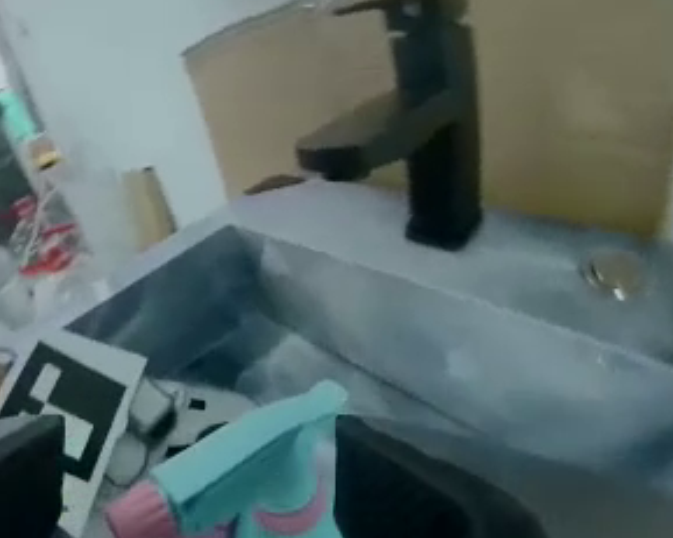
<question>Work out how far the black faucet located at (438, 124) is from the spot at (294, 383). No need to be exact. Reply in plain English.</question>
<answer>Close to 27 cm.</answer>
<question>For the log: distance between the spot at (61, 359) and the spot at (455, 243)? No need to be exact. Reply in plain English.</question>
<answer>Around 26 cm, point to point.</answer>
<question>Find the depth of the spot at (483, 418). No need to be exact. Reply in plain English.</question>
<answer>That's 28 cm.</answer>
